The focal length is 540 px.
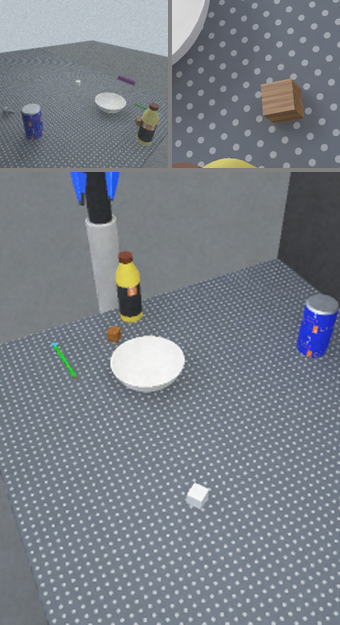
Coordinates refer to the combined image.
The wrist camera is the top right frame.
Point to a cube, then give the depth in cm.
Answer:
(282, 101), 40.2 cm

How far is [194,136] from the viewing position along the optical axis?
448 millimetres

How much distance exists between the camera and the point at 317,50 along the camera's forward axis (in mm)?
432

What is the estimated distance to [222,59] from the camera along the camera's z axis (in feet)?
1.516

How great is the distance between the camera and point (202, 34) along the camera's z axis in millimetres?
478

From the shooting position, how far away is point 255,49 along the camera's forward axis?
454 millimetres
